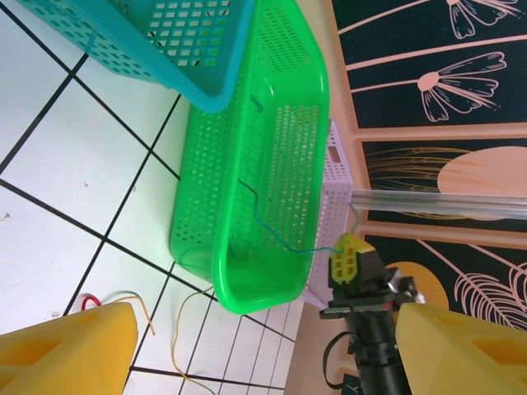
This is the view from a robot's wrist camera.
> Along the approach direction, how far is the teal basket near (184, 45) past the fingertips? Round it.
25cm in the pointing direction.
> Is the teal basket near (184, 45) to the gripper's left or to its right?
I'm going with left.
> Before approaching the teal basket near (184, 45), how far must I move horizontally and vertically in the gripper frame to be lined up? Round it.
Move the gripper 7cm left and 7cm up.
